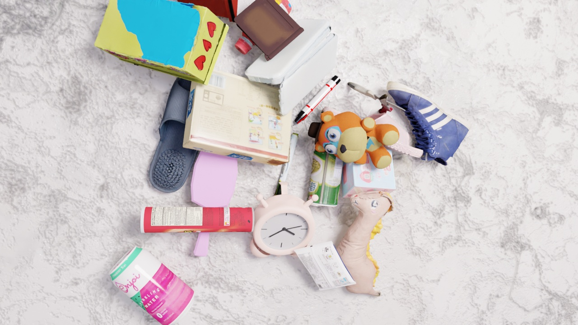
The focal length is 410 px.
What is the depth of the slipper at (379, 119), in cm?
90.8
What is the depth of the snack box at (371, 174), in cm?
90.4
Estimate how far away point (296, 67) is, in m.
0.793
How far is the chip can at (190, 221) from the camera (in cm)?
82.3
